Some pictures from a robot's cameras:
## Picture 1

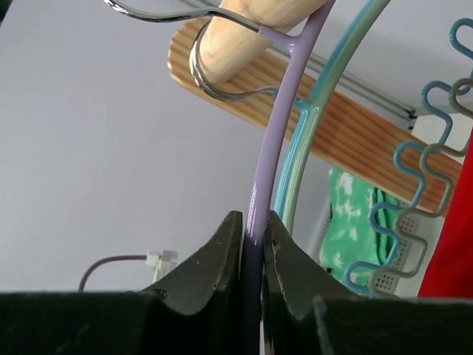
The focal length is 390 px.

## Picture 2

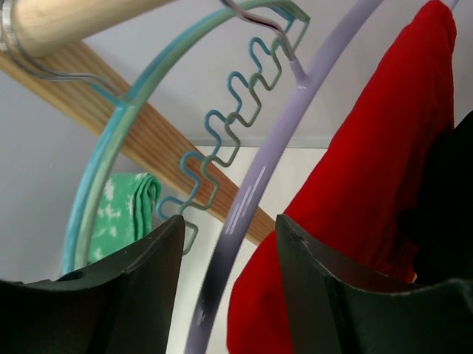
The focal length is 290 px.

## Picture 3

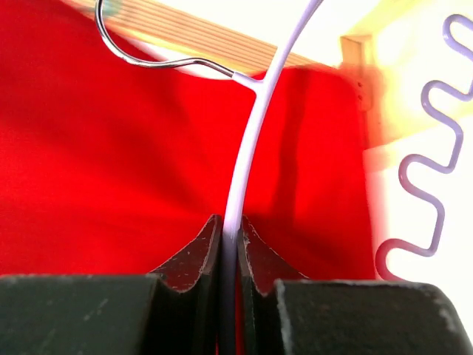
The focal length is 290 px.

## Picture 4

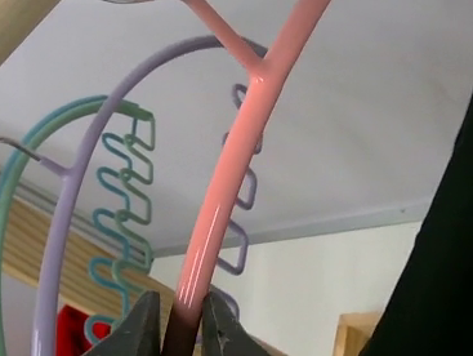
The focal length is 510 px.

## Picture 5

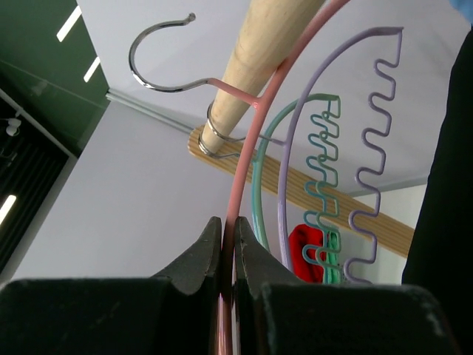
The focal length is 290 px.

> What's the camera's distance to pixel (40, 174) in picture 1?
32.5 inches.
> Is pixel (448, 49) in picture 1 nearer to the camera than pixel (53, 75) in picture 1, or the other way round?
Pixel (448, 49) in picture 1.
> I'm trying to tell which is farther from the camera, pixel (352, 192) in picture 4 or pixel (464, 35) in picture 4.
Pixel (352, 192) in picture 4.
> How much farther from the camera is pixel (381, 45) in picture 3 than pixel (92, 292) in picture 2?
15.1 inches.
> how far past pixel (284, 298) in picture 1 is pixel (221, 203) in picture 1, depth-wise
33.8 inches.
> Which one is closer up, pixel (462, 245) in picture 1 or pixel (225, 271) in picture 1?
Pixel (225, 271) in picture 1.
